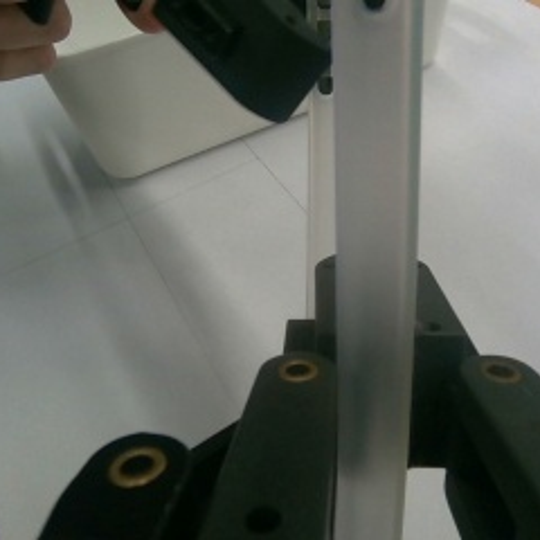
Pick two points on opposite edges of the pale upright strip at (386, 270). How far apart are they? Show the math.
Actual size ≈ 1.1 cm
Endpoints: (338, 270), (417, 270)
Apparent size = 417 − 338 = 79 px
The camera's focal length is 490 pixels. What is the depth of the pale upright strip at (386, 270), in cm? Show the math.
Depth = focal length × actual size ÷ apparent size = 490 × 1.1 ÷ 79 = 6.8 cm
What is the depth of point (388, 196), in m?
0.067
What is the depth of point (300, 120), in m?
0.351
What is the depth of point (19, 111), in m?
0.372
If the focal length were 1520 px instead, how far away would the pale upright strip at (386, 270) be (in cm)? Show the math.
Depth = focal length × actual size ÷ apparent size = 1520 × 1.1 ÷ 79 = 21.2 cm
